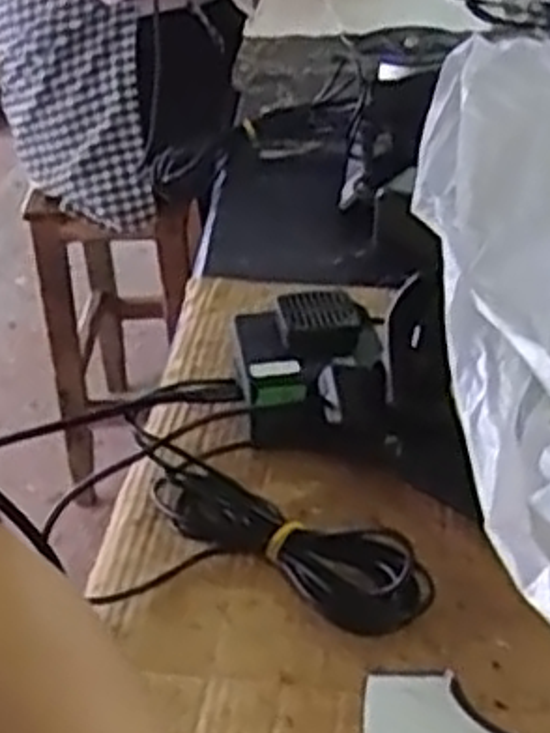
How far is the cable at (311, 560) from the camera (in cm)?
52.4
